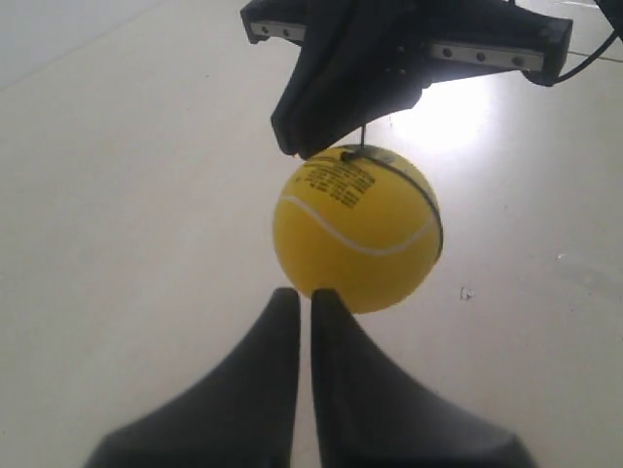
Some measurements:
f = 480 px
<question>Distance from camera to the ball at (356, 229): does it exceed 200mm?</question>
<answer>no</answer>
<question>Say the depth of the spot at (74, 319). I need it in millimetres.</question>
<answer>301mm</answer>
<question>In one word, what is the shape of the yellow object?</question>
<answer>Round</answer>
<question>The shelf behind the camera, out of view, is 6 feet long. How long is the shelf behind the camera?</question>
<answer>6 feet</answer>
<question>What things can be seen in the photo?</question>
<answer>Yellow ball, black mechanical part, dark gripper jaws, pale surface</answer>
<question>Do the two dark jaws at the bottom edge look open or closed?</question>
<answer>They look almost closed, with only a narrow gap between them.</answer>
